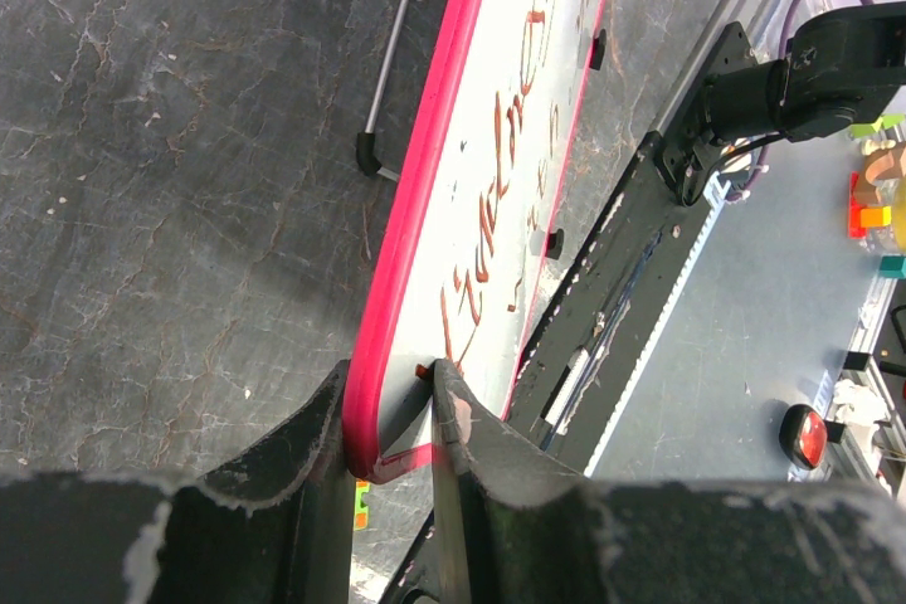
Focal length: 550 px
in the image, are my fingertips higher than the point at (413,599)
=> Yes.
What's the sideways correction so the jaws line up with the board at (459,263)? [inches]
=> The left/right displacement of the board relative to the tool tip is 0.7 in right.
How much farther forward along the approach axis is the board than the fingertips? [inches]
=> Moving straight along its axis, the tool tip reaches the level of the board after 0.7 in.
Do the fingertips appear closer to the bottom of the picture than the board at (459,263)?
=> Yes.
